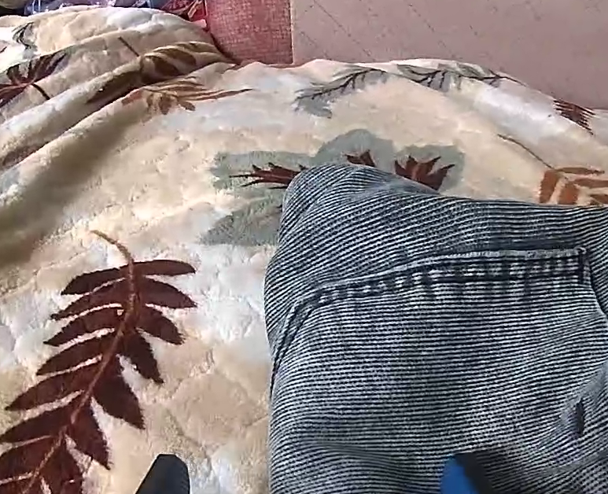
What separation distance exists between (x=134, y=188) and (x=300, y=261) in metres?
0.153

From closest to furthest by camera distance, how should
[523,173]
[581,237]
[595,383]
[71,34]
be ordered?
[595,383]
[581,237]
[523,173]
[71,34]

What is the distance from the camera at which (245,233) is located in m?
0.228

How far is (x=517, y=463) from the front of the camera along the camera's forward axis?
0.099 m

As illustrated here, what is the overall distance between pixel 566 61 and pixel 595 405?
0.458 meters

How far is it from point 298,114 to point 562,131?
0.207 m

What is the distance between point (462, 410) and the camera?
0.111m

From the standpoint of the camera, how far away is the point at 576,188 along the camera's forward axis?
26.4 centimetres

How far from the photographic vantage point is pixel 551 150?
31.7 centimetres

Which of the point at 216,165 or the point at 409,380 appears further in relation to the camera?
the point at 216,165

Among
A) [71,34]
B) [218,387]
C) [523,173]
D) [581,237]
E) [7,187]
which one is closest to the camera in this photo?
[581,237]

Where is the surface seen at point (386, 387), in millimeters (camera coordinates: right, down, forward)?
(21, 35, 115)

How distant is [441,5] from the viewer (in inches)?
16.92

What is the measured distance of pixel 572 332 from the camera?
11.9cm

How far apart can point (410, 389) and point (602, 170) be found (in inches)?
11.10

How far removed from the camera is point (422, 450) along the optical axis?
0.105 metres

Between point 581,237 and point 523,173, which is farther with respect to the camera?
point 523,173

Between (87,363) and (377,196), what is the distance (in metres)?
0.122

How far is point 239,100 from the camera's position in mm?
363

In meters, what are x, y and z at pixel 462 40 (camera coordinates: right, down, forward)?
(0.157, -0.216, 0.442)

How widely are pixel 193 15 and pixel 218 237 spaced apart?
1.262ft

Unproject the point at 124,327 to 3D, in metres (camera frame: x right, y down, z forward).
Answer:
(-0.071, 0.030, 0.180)

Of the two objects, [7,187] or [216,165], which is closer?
[7,187]
